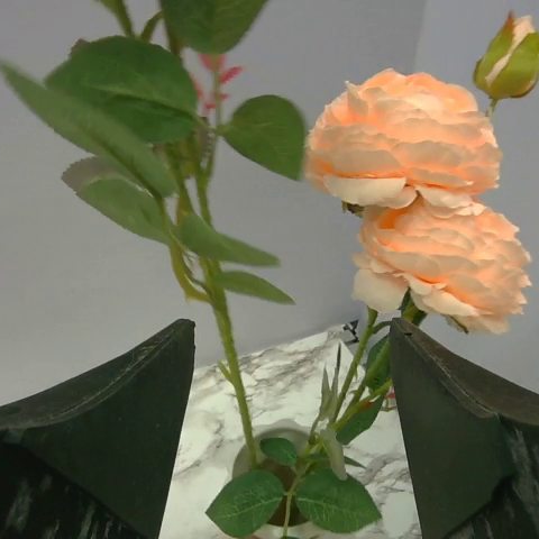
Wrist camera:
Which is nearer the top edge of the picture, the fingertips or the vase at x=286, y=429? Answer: the fingertips
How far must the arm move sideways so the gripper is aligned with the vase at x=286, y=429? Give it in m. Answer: 0.007 m to the left
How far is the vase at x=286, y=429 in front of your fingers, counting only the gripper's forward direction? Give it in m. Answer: 0.021 m
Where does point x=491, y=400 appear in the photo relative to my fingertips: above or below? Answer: below
